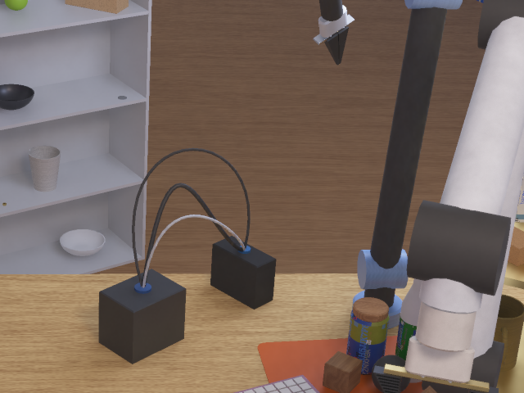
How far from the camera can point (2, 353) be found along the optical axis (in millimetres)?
2205

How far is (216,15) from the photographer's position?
5848 mm

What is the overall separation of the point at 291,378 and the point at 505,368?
37.9 cm

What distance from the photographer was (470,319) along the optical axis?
154.2cm

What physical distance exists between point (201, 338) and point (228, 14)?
12.287 ft

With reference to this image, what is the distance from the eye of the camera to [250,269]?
2.36 meters

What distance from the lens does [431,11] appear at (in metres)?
2.01

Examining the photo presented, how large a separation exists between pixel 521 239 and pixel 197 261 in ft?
6.17

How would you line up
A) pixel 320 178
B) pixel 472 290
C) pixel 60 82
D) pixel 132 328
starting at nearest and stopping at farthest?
pixel 472 290 < pixel 132 328 < pixel 60 82 < pixel 320 178

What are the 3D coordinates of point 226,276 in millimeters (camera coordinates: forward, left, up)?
(2410, 67, -151)

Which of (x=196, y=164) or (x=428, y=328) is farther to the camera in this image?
(x=196, y=164)

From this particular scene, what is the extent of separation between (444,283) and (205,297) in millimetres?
952

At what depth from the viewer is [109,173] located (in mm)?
3714

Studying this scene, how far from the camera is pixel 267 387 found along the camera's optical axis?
2.13 metres

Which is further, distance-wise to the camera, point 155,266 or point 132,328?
point 155,266

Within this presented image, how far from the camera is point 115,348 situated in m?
2.22

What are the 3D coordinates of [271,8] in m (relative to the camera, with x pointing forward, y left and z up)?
(5.983, -0.044, 0.880)
